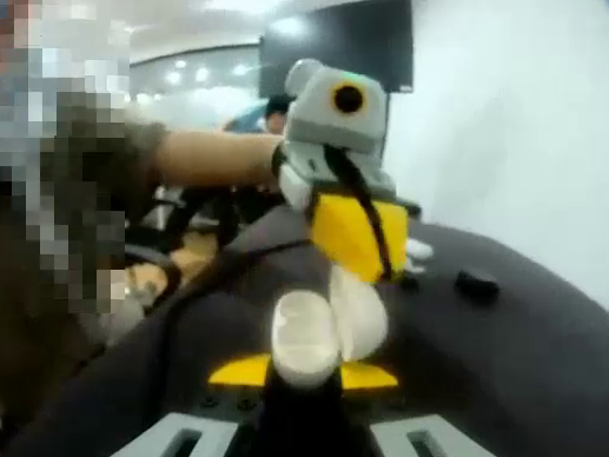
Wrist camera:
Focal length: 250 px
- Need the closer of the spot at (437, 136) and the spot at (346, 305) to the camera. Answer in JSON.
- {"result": "spot at (346, 305)"}
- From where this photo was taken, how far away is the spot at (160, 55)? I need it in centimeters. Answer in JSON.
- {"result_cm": 238.6}
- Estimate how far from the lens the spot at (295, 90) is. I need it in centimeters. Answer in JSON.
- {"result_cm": 19.1}
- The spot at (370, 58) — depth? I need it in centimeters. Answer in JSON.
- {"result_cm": 61.2}
